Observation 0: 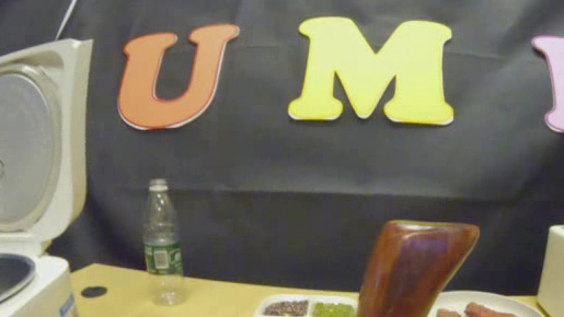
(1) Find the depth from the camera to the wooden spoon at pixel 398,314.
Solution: 7.8cm
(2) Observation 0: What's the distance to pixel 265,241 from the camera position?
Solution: 73.0cm
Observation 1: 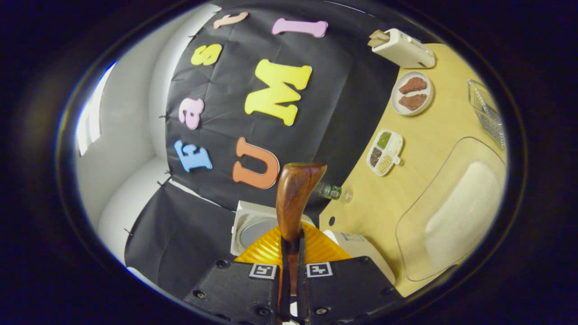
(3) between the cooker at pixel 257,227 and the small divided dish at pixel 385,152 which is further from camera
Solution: the small divided dish
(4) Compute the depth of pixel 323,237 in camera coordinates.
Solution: 10.1cm
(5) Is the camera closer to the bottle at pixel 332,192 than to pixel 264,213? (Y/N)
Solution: N
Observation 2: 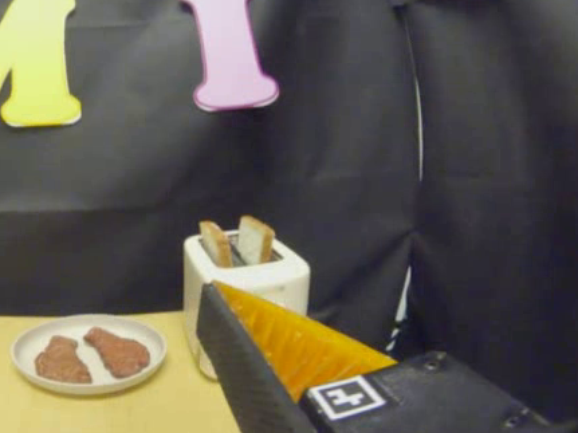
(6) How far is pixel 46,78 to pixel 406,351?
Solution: 112.6cm
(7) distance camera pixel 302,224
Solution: 91.1cm
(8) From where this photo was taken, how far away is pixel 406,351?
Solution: 107.1cm
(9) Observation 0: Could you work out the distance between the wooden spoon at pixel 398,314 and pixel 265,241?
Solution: 67.2cm
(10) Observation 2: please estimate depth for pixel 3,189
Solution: 62.5cm
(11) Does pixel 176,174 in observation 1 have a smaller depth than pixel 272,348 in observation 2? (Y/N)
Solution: N
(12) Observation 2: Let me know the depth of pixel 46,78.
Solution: 63.7cm
